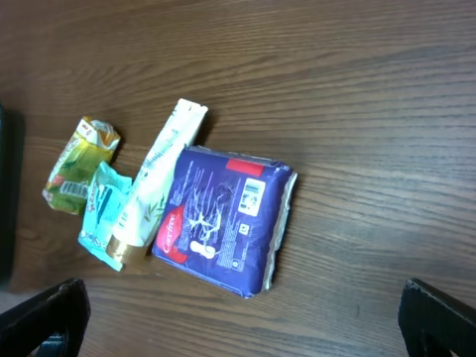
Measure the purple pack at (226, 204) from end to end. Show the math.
True size ~ 12.7 cm
Opposite edges: (208, 280), (239, 154)
Apparent size = sqrt((239 - 208)**2 + (280 - 154)**2) = 130 px
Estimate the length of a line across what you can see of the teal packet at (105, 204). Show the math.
True size ~ 12.6 cm
Opposite edges: (100, 258), (109, 167)
Apparent size = sqrt((109 - 100)**2 + (258 - 167)**2) = 91 px
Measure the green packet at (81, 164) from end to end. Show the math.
True size ~ 13.4 cm
Opposite edges: (58, 209), (103, 122)
Apparent size = sqrt((103 - 58)**2 + (209 - 122)**2) = 98 px
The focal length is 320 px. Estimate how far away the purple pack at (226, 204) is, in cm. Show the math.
Distance = focal length * true size / apparent size = 320 * 12.7 / 130 = 31.3 cm
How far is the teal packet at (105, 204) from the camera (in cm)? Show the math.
Distance = focal length * true size / apparent size = 320 * 12.6 / 91 = 44.3 cm
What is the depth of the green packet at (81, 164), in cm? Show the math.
Distance = focal length * true size / apparent size = 320 * 13.4 / 98 = 43.8 cm
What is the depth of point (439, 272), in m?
0.28
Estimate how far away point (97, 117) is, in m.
0.50
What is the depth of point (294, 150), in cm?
34.7
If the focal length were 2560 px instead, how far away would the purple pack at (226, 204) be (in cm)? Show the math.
Distance = focal length * true size / apparent size = 2560 * 12.7 / 130 = 250.1 cm
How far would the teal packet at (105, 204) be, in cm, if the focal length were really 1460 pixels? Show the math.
Distance = focal length * true size / apparent size = 1460 * 12.6 / 91 = 202.2 cm
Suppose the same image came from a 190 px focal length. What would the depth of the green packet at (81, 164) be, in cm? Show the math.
Distance = focal length * true size / apparent size = 190 * 13.4 / 98 = 26.0 cm
